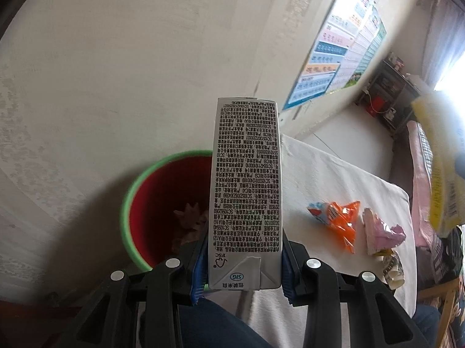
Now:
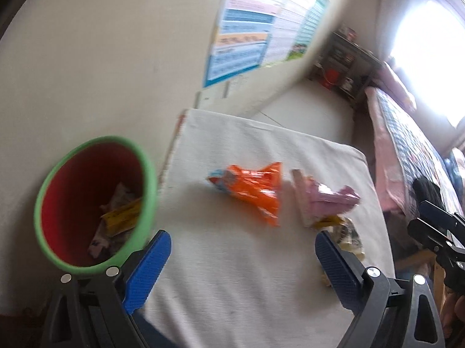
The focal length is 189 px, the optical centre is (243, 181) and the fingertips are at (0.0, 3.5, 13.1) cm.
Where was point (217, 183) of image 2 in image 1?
[319, 215]
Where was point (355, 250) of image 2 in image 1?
[398, 276]
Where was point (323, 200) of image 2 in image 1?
[385, 236]
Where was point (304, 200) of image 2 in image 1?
[371, 234]
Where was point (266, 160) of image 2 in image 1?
[344, 195]
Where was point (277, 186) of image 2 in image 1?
[354, 220]
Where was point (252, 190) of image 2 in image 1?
[343, 224]
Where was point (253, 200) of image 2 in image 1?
[342, 231]
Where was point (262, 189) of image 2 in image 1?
[348, 223]
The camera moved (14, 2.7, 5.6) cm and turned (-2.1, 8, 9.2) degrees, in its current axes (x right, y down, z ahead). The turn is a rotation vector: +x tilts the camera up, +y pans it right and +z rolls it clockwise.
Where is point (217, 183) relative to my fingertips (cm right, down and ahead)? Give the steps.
In image 1: (319, 215)
Lens distortion: too large to triangulate
Depth by eye ~ 28.8 cm
Right of the camera = (x - centre x) * depth / focal length = (217 - 243) * 28.8 / 189 = -4.0 cm
Down from the camera = (y - centre y) * depth / focal length = (183 - 181) * 28.8 / 189 = 0.3 cm
From the fingertips = (right, down, depth) - fingertips = (-4.0, 0.3, 28.8) - (0.0, 3.5, 13.1) = (-4.0, -3.2, 15.7) cm
Would the fingertips close on that exact spot? no
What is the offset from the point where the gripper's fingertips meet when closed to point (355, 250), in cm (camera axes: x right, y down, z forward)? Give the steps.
In image 1: (398, 276)
Lens distortion: too large to triangulate
Depth by eye ~ 25.9 cm
Right of the camera ~ 18.6 cm
Down from the camera ~ 11.5 cm
From the fingertips = (right, down, depth) - fingertips = (18.6, 11.5, 25.9) - (0.0, 3.5, 13.1) = (18.6, 8.0, 12.8) cm
Would the fingertips close on that exact spot? no
